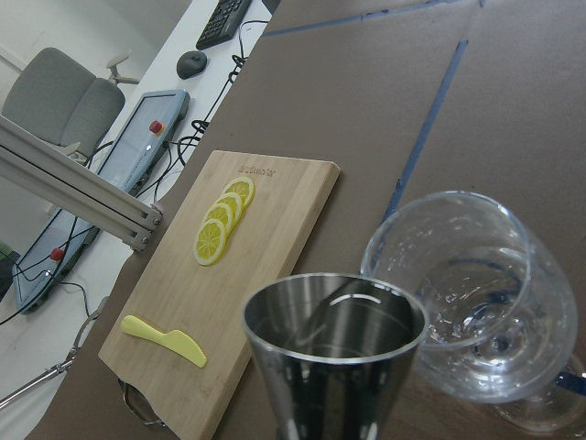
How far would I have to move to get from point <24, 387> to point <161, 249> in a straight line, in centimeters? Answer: 49.3
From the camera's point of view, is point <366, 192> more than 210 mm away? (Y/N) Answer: Y.
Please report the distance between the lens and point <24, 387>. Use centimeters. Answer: 82.1
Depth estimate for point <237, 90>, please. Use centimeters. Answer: 72.3
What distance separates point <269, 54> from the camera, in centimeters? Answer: 71.6
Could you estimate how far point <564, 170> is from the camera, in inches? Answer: 13.5
